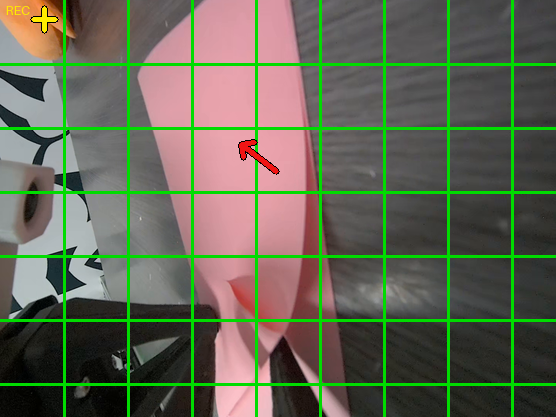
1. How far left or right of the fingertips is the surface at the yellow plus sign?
Left by 184 millimetres
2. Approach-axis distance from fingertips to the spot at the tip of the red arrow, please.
26 millimetres
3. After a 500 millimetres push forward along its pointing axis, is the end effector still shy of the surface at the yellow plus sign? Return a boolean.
False
